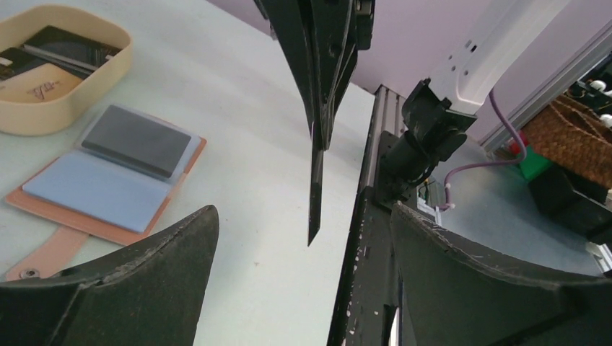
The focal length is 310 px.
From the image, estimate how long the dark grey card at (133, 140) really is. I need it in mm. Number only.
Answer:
86
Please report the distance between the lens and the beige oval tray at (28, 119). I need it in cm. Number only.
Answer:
26.7
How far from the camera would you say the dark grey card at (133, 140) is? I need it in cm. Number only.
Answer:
30.8
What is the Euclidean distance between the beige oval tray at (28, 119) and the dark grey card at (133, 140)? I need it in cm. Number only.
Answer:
8.1
